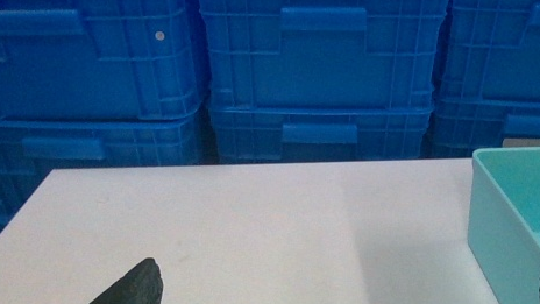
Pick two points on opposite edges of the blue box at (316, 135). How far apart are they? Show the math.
Real span: about 29.1 cm
Edge pixels: (217, 135), (423, 135)
Span in pixels = 423 - 217 = 206 px
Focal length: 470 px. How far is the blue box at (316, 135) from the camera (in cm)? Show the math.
Depth = focal length * real span / span in pixels = 470 * 29.1 / 206 = 66.4 cm
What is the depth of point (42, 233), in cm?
49.5
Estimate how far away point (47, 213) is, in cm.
52.4
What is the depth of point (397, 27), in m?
0.584
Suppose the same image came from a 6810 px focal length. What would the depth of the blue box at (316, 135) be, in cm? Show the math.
Depth = focal length * real span / span in pixels = 6810 * 29.1 / 206 = 962.0 cm
